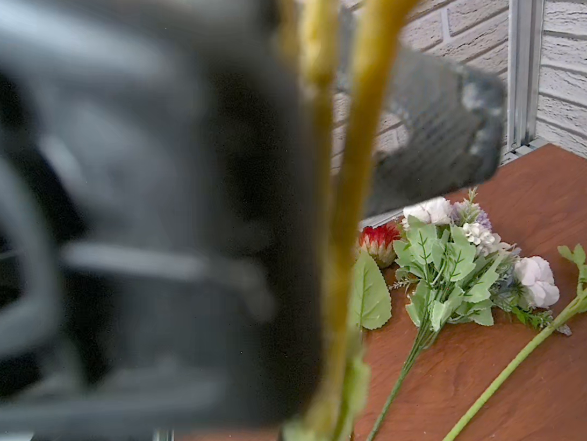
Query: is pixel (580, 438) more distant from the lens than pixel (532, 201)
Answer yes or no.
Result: no
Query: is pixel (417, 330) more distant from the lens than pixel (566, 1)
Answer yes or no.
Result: no
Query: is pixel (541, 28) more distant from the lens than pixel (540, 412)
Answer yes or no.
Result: yes
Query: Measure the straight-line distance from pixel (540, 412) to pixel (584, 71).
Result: about 482 mm
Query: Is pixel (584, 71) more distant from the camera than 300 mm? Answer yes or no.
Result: yes
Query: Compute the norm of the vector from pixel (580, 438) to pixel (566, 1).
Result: about 549 mm
